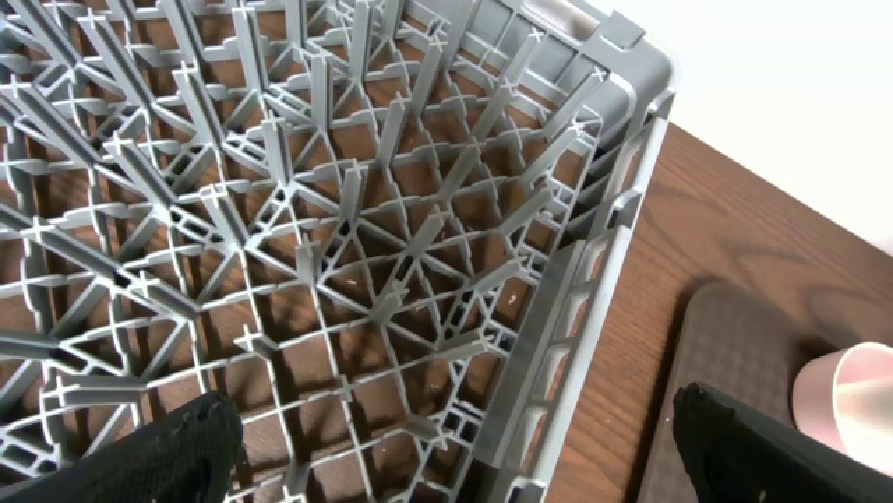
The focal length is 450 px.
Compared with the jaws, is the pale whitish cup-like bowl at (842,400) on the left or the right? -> Right, no doubt.
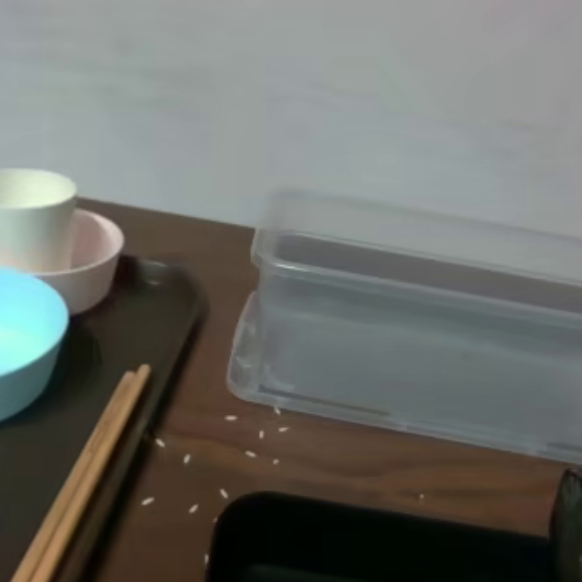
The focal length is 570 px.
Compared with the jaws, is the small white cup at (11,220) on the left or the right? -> Left, no doubt.
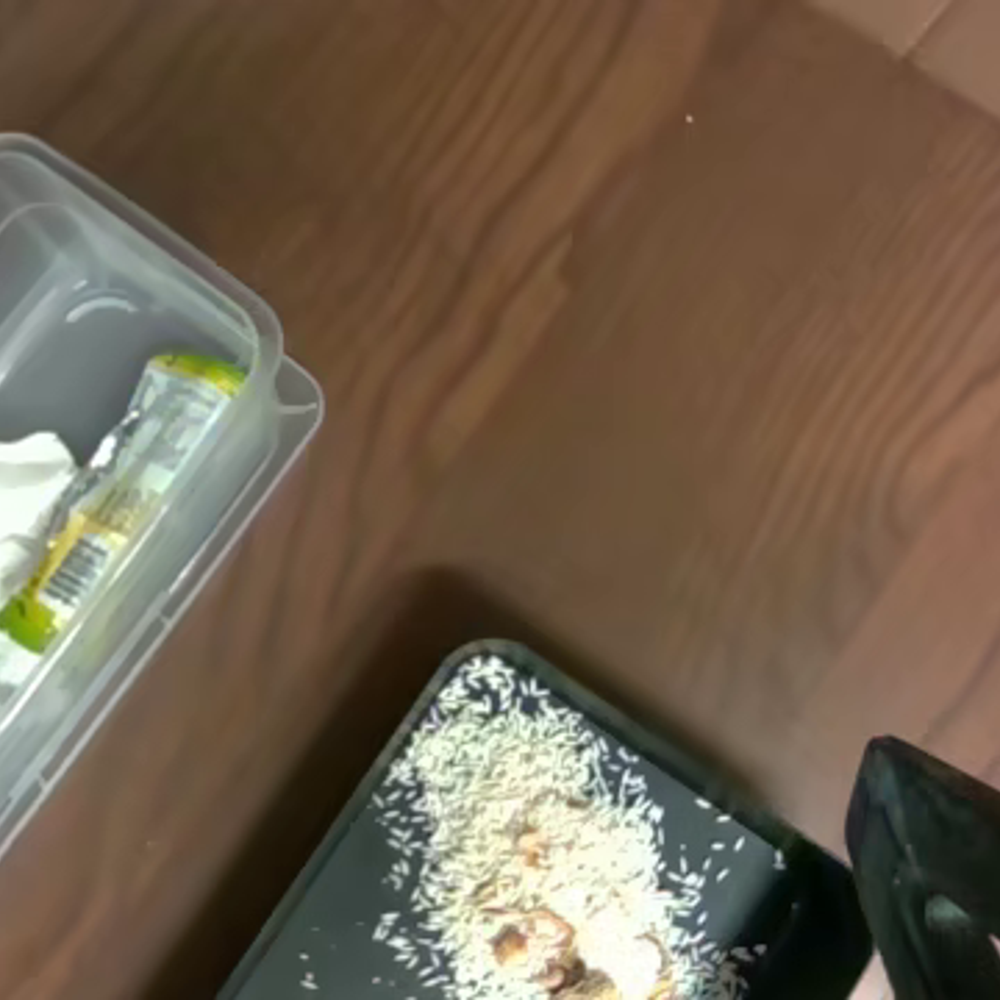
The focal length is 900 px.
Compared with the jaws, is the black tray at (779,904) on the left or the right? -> Right, no doubt.
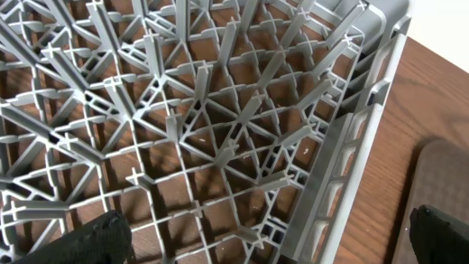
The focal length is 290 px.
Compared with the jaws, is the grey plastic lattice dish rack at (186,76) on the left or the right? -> Left, no doubt.
